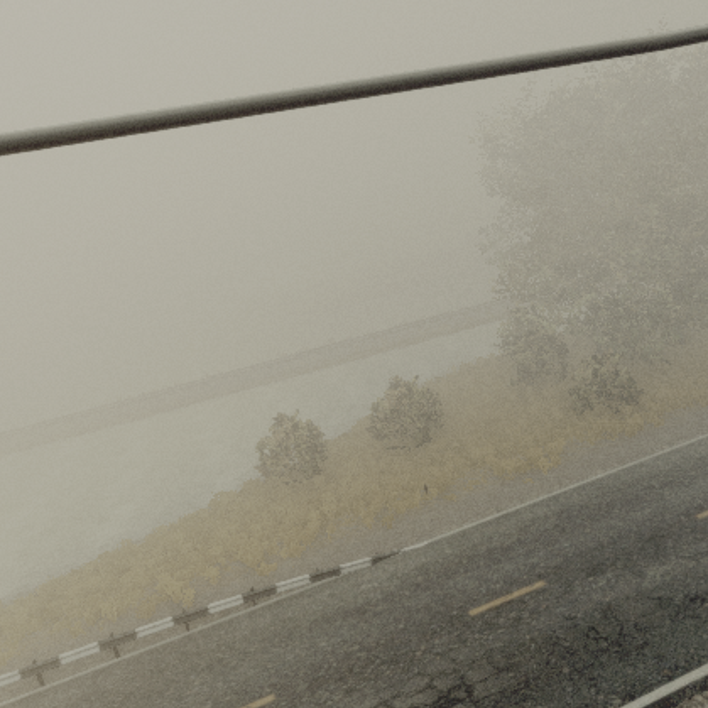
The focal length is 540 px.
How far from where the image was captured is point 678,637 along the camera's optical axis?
12.2 m

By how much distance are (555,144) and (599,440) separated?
1414cm

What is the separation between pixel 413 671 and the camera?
1223 cm

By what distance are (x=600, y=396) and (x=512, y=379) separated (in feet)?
15.2

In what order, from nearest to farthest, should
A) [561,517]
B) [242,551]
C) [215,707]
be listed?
[215,707] → [561,517] → [242,551]

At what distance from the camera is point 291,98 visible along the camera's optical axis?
2.25 meters

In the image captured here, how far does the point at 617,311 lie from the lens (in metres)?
29.3

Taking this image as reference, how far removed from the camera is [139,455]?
33.0 meters

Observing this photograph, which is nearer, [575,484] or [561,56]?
[561,56]

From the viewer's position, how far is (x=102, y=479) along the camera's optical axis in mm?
30152

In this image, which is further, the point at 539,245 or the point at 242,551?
the point at 539,245

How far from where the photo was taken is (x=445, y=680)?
11.9m

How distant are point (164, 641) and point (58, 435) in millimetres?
30391

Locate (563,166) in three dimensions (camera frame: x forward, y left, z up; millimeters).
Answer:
(27635, -10025, 9050)

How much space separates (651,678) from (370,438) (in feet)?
54.9

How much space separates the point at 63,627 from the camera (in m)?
16.2

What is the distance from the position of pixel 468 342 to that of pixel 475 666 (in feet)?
111

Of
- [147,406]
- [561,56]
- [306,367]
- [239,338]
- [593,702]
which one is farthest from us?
[239,338]

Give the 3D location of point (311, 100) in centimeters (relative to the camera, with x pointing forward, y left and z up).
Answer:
(229, 19, 106)

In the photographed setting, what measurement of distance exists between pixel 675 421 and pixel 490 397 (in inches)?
327

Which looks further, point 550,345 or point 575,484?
point 550,345
